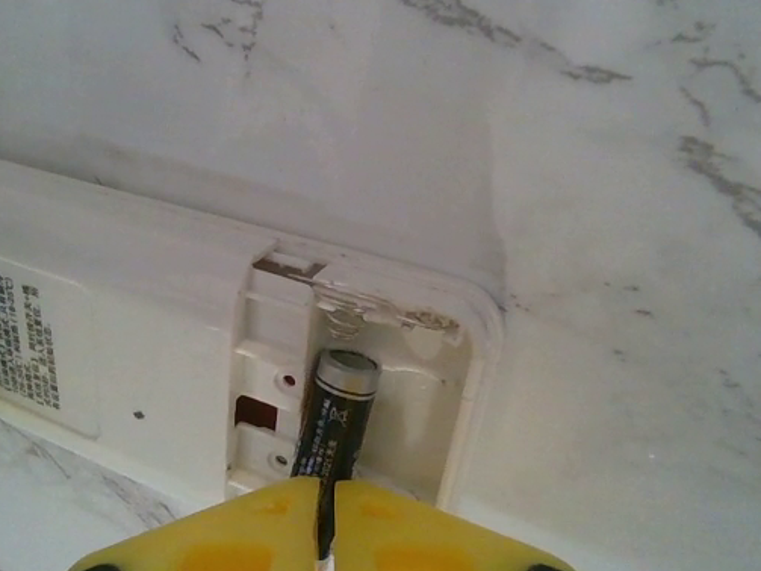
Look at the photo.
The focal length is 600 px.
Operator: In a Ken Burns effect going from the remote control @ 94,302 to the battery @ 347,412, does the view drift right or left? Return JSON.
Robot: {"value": "right"}
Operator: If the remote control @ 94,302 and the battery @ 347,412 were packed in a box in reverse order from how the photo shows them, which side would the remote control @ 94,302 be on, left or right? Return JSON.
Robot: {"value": "right"}
